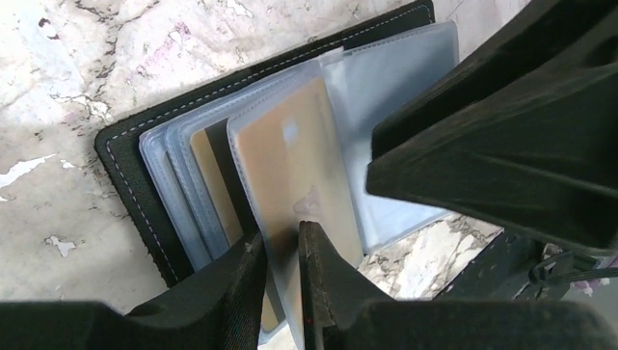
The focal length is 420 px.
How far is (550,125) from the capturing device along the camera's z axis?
0.397ft

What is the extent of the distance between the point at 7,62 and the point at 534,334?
131 millimetres

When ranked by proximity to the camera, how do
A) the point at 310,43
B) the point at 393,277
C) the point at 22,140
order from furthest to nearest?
the point at 393,277 → the point at 310,43 → the point at 22,140

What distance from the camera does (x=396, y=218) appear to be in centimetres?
20.1

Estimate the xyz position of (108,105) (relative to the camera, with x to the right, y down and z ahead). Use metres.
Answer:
(-0.061, -0.021, 0.126)

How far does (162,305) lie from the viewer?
0.245 feet

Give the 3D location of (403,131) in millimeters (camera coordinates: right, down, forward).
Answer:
(36, -17, 161)

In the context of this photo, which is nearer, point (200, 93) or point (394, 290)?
point (200, 93)

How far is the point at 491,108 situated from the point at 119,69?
0.367ft

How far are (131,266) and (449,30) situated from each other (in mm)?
163

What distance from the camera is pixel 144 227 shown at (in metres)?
0.132

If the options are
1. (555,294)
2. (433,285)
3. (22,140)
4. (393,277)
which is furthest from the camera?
(555,294)

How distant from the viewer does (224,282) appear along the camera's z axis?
88 mm

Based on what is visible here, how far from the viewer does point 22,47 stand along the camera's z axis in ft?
0.362

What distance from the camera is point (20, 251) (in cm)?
12.0

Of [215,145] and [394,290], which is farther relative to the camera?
[394,290]

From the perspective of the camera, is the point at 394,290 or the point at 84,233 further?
the point at 394,290

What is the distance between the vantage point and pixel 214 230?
0.467 feet

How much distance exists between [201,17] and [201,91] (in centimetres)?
2.4

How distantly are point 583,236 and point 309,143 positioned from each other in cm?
9.6

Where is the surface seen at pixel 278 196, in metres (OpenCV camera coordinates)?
(-0.011, 0.008, 0.149)

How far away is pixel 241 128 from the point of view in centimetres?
13.4

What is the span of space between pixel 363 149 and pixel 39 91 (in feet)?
0.392
